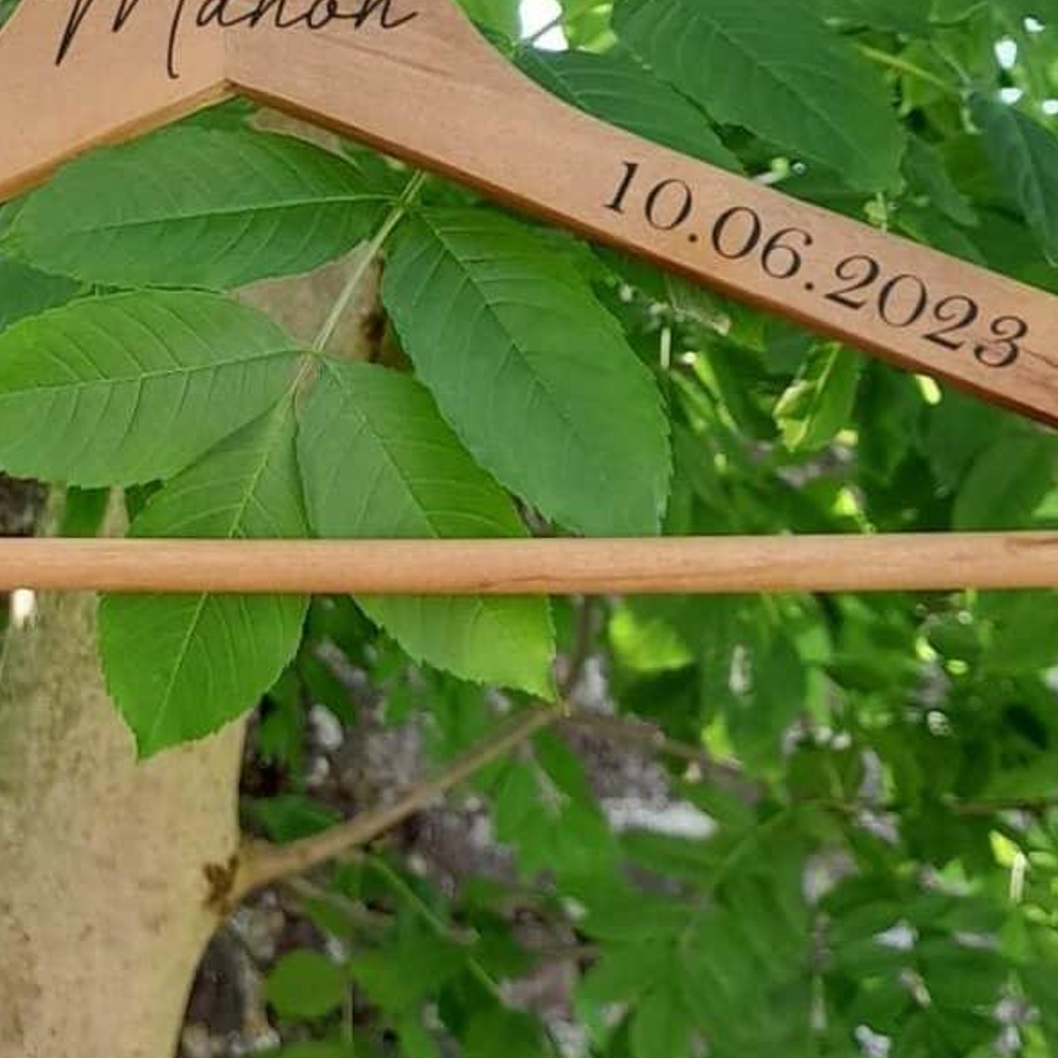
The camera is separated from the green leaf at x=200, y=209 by 66.0 centimetres.
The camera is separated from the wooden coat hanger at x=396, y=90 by 66.1 centimetres.
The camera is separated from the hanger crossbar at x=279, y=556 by 63.7 centimetres.
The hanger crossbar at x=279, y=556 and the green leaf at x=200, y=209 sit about 6.6 centimetres from each other.
